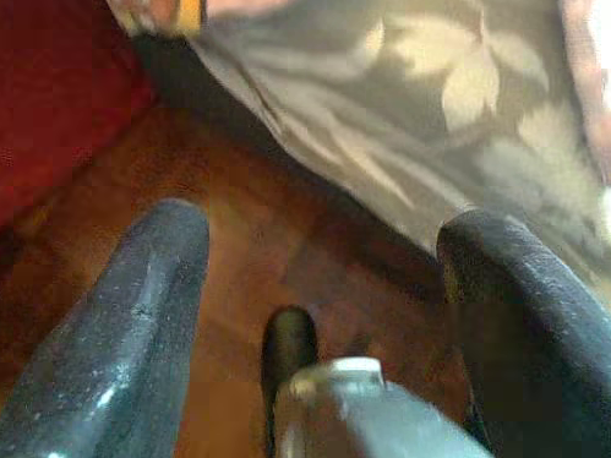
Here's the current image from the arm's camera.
Give me the depth of point (x=225, y=85). -> 402 millimeters
Estimate the distance from the camera to point (x=168, y=310). -> 67 millimeters
distance camera point (x=305, y=244) -> 670 millimeters
Point (x=337, y=88) further away than point (x=306, y=142)? Reply YES or NO. -> NO
